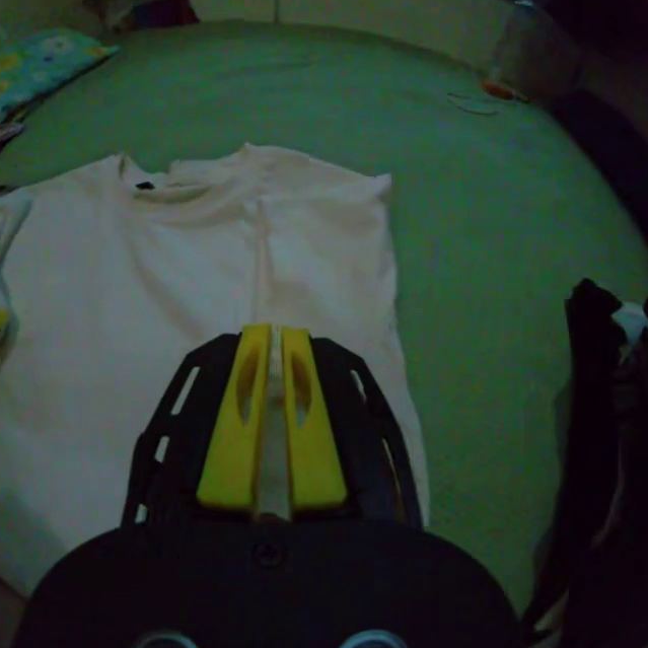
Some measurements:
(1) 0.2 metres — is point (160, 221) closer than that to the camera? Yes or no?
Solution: no
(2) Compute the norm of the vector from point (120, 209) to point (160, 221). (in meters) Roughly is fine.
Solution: 0.08 metres
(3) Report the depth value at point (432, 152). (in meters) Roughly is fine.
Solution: 0.48 metres
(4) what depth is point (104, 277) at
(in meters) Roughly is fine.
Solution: 0.29 metres
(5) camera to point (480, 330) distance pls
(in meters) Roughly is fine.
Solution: 0.33 metres
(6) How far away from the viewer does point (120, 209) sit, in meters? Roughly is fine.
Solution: 0.32 metres
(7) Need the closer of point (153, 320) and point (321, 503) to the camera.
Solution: point (321, 503)
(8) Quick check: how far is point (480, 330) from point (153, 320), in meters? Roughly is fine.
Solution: 0.38 metres
